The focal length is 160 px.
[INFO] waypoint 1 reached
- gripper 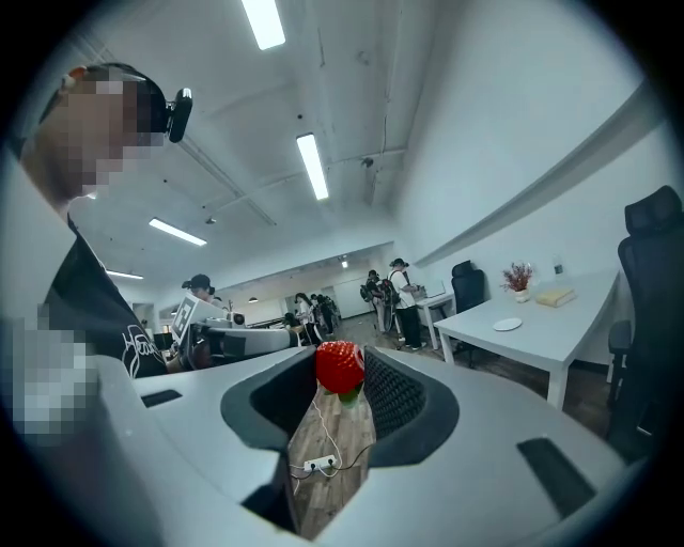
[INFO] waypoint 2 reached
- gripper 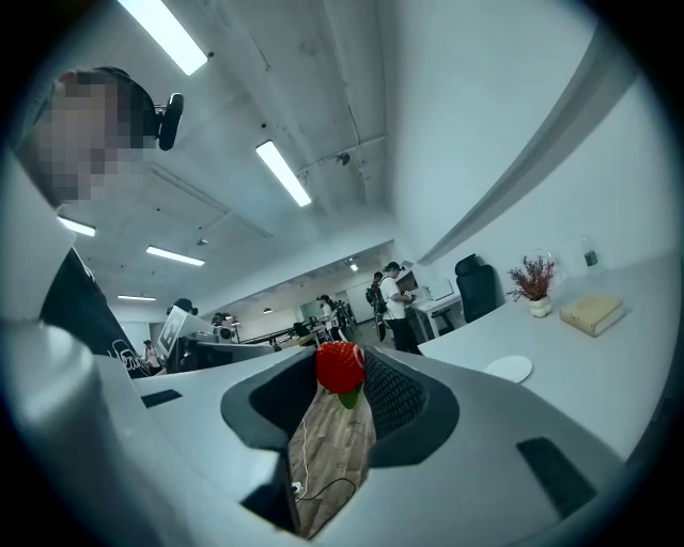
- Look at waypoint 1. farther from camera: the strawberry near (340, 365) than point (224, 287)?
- No
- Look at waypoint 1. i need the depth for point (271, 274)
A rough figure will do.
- Estimated at 3.5 m.
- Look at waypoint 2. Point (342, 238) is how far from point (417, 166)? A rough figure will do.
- Around 2.1 m, point to point.
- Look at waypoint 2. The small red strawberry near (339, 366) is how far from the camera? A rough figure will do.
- It's about 0.1 m away.
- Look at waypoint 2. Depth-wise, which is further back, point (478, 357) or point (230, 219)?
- That would be point (230, 219).
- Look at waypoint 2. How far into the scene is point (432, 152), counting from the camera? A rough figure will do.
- I'd estimate 1.2 m.
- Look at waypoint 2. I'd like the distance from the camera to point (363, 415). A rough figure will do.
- 1.3 m.
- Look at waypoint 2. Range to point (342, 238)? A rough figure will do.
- I'd say 3.4 m.
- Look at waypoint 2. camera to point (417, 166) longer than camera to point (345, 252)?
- No
